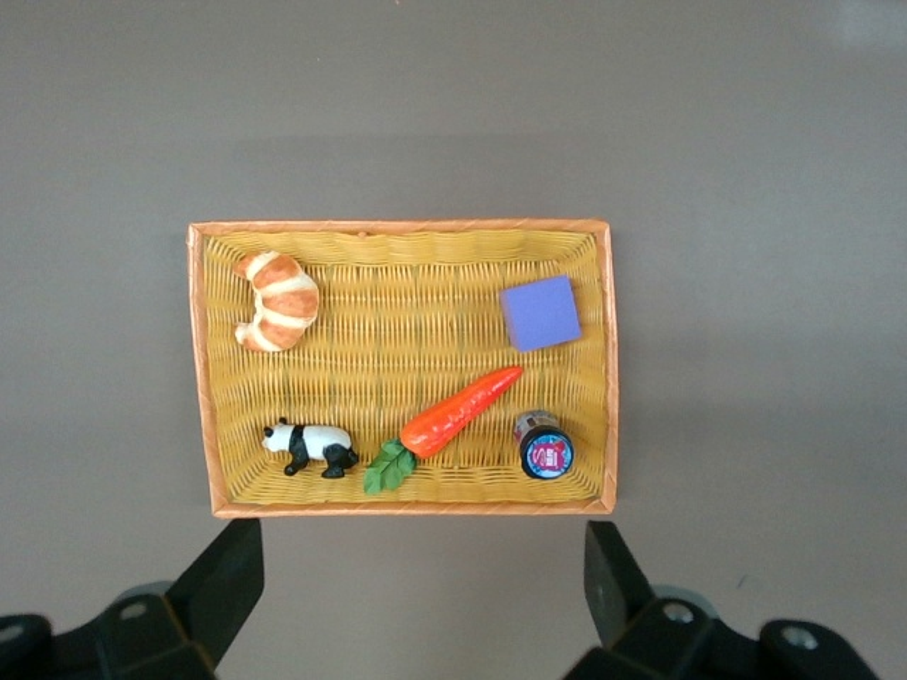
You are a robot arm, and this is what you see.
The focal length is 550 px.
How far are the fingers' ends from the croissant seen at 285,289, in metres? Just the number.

0.408

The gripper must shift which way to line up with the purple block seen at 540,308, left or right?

right

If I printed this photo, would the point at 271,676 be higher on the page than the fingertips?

No.

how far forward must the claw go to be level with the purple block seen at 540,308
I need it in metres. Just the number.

0.357

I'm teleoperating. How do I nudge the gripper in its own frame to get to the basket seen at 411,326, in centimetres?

3.9 left; 4.6 up; 41.8 forward

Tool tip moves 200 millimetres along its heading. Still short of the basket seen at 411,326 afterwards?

Yes.

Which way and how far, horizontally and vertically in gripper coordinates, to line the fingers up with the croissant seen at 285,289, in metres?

0.155 left; 0.084 up

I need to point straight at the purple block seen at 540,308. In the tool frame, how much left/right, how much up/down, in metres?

0.087 right; 0.067 up

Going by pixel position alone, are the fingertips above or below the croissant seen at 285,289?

Below.

